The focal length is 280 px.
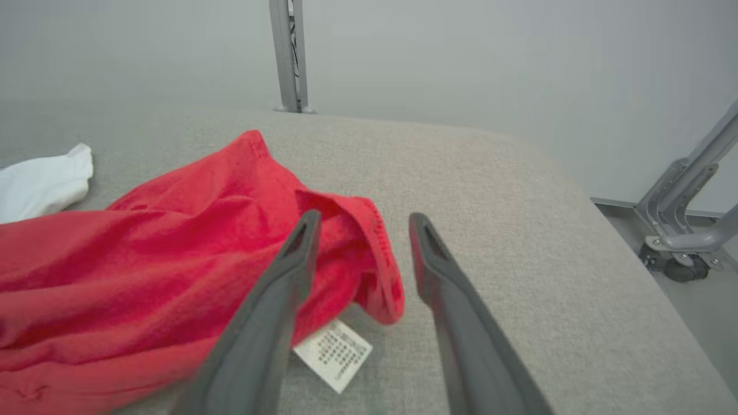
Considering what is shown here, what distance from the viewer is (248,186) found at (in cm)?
24.4

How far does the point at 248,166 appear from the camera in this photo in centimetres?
26.0

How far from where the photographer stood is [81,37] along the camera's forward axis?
0.59 m

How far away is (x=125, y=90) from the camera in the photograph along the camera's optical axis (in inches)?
26.49

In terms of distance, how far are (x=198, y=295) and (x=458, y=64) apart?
63.1 centimetres

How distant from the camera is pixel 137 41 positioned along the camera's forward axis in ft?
1.96

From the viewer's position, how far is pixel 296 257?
84 millimetres

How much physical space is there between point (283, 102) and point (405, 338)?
641 millimetres

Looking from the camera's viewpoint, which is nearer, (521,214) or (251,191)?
(251,191)

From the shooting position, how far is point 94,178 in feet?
0.83

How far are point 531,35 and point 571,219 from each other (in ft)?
1.52

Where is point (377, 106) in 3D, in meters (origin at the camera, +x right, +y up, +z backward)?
(0.025, 0.233, -0.669)

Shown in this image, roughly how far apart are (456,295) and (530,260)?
18.9 cm

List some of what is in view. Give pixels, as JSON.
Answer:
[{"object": "white care label", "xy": [334, 353]}]

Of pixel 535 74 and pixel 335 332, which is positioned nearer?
pixel 335 332

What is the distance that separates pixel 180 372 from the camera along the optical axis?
138 millimetres

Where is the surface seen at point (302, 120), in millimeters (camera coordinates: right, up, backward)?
(-89, 116, -388)

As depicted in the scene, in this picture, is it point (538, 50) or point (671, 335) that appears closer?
point (671, 335)
